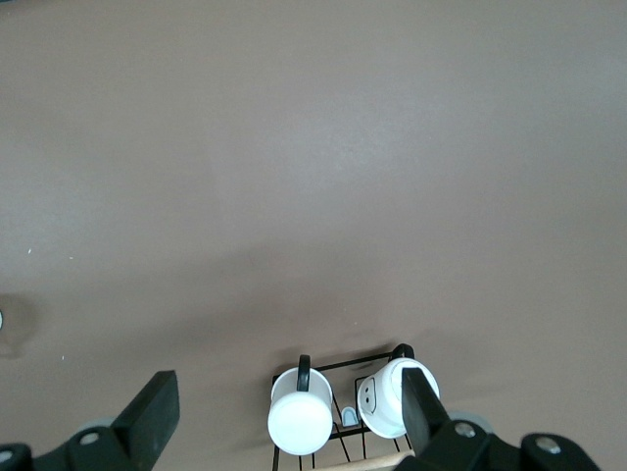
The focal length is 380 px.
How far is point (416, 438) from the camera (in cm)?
12.7
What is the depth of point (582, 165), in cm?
62.5
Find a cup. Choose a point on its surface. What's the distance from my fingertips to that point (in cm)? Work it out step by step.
Where the fingertips would meet: pixel (291, 375), depth ≈ 16.4 cm
Cup: pixel (299, 417), depth ≈ 49.1 cm
Forward = object depth - fingertip depth = 49.1 - 16.4 = 32.7 cm
Right of the fingertips ≈ -1.1 cm
Down from the fingertips ≈ 17.5 cm
Total distance = √(forward² + right² + down²) = √(32.7² + (-1.1)² + 17.5²) = 37.1 cm
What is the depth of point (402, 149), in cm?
61.1
